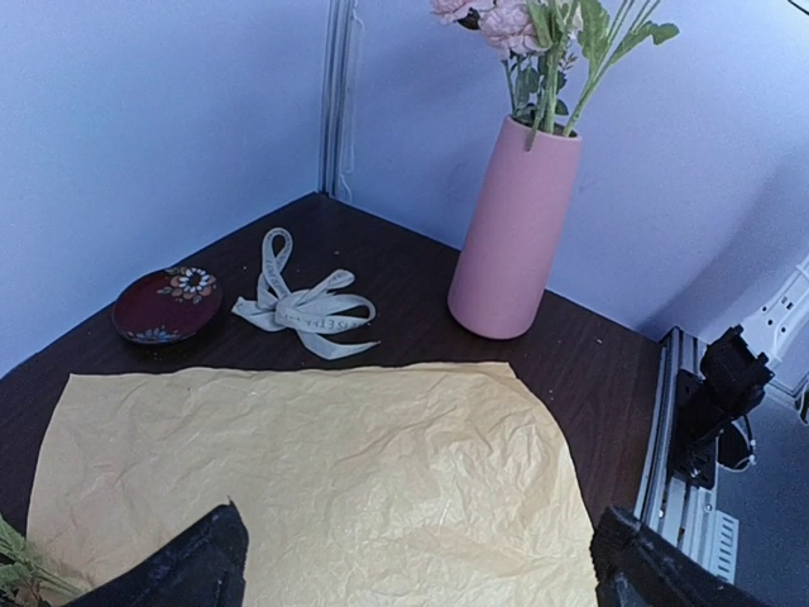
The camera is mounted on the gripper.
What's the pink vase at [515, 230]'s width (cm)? The pink vase at [515, 230]: about 10.2 centimeters.
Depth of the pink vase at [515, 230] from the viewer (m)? 0.454 meters from the camera.
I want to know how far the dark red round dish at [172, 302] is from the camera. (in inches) Around 20.1 inches.
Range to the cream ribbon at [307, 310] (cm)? It's about 52.4 centimeters away.
